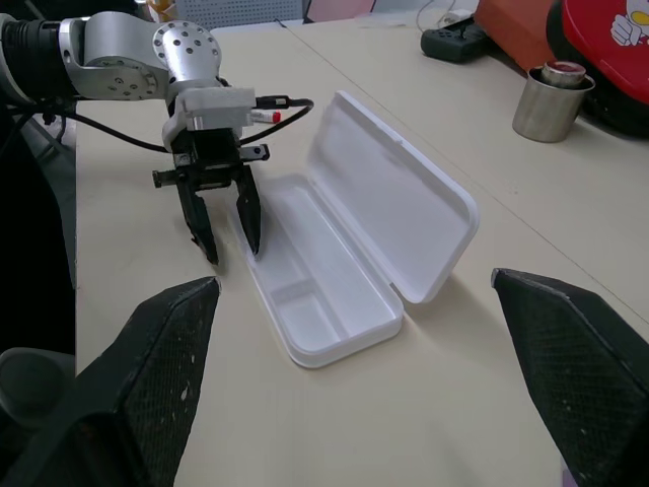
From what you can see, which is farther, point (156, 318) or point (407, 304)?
point (407, 304)

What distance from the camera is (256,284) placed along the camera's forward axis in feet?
1.098

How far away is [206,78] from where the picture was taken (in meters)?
0.340

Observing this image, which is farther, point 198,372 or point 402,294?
point 402,294

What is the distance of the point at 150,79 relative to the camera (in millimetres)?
341

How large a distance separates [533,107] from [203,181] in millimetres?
435

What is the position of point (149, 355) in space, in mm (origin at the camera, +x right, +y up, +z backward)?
(-28, -18, -64)

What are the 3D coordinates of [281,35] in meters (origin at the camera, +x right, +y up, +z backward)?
(-0.078, 0.411, -0.791)

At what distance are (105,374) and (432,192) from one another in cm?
26.9

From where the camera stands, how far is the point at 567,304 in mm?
74

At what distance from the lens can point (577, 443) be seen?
71 millimetres

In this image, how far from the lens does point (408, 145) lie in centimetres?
31.3

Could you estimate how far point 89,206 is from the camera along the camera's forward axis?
1.297 feet

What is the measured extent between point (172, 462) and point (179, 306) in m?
0.028

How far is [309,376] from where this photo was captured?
0.279m

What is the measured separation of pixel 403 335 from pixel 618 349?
250mm

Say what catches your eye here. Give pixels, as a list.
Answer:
- red marker (266, 117)

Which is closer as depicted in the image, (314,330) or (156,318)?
(156,318)
